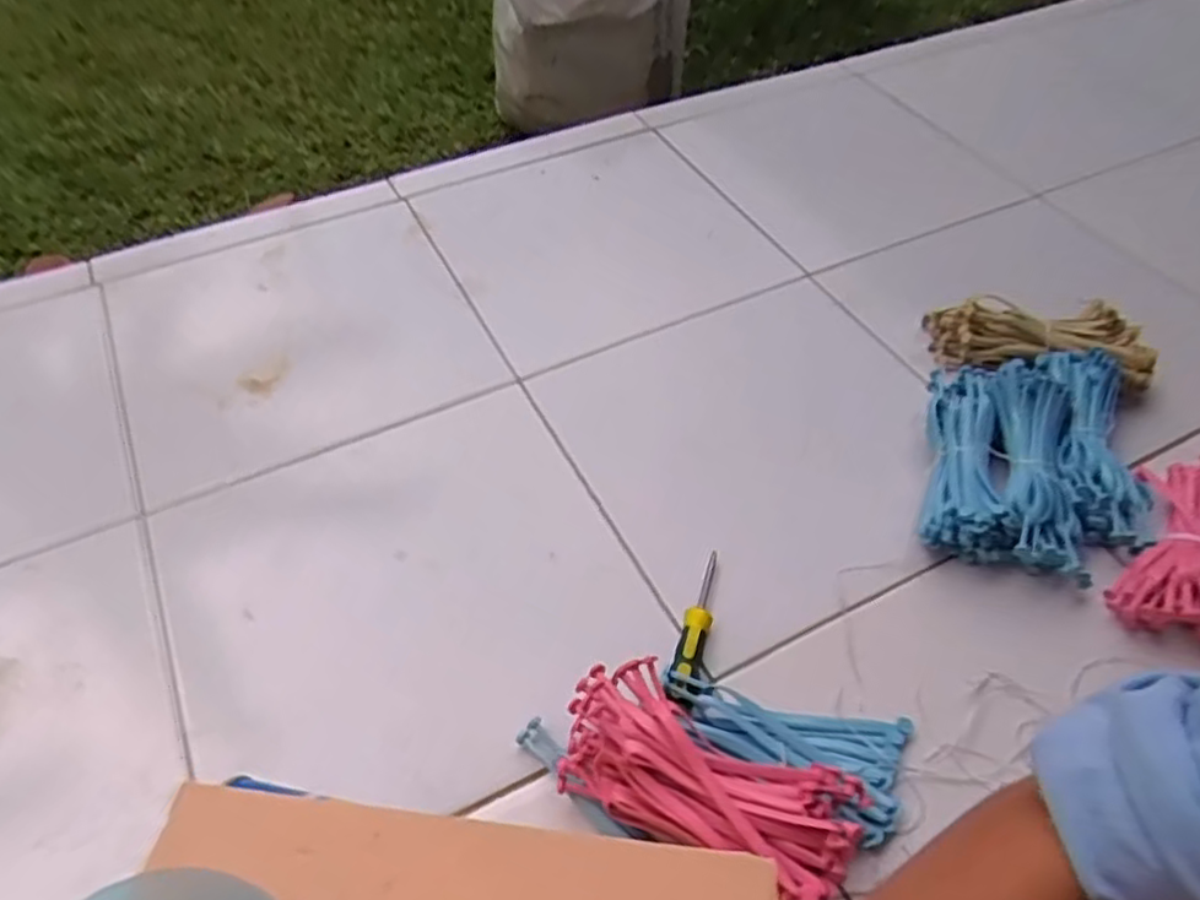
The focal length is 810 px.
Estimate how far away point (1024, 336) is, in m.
0.85
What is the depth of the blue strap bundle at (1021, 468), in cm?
78.7
